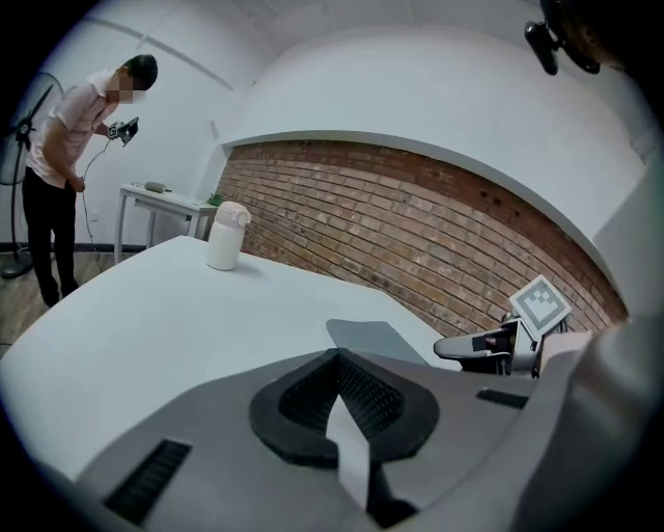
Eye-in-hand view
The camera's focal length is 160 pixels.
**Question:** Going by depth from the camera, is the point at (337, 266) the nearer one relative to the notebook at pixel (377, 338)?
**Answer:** No.

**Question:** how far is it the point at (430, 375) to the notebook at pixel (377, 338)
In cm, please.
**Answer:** Approx. 23.4 cm.

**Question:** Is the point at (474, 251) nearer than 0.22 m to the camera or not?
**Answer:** No.

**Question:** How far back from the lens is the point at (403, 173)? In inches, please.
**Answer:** Approx. 26.7 in.

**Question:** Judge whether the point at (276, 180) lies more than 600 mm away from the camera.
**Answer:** Yes.

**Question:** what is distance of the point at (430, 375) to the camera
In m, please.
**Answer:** Approx. 0.066 m.

